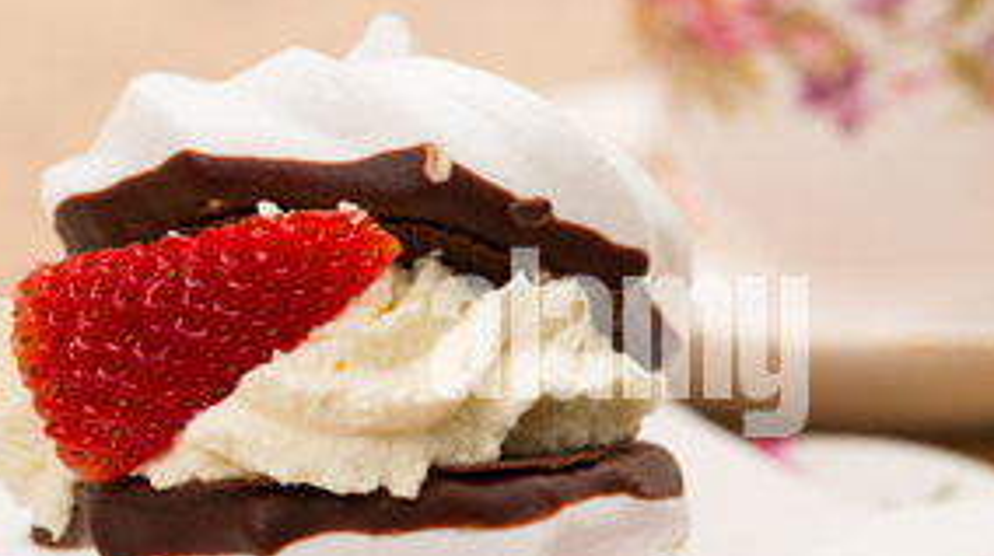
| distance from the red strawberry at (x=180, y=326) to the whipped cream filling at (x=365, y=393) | 0.020m |
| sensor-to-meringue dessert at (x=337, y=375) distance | 0.325m |
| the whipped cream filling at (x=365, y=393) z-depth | 0.322m |
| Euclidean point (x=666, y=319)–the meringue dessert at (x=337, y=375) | 0.040m |
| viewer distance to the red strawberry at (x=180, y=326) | 0.326m |
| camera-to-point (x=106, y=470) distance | 0.328m |
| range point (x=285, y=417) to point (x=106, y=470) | 0.019m |
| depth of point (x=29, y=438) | 0.336m |
